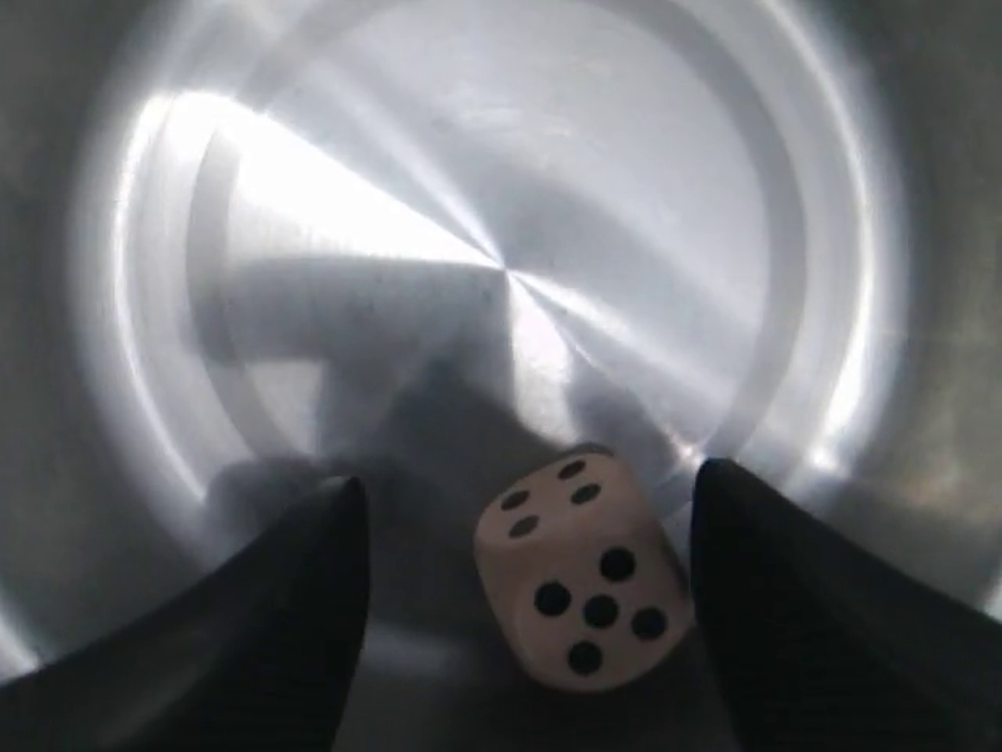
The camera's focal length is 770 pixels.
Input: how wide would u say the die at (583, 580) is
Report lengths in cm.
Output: 2.9 cm
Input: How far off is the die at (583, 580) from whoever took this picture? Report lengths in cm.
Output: 11.9 cm
